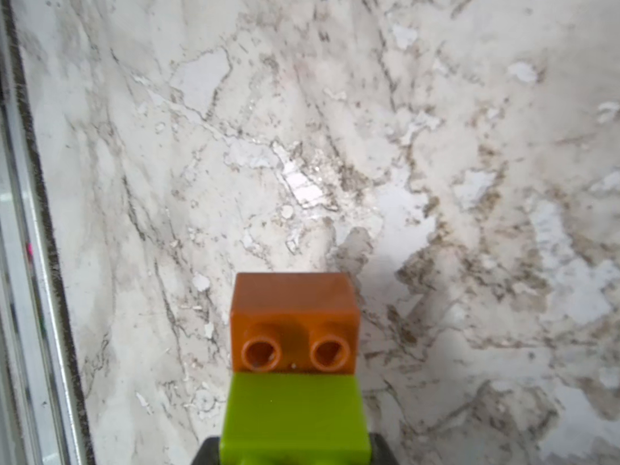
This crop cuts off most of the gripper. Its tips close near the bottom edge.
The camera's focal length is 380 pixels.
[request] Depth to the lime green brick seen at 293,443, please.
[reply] 79 millimetres
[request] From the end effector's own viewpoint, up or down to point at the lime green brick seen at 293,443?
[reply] up
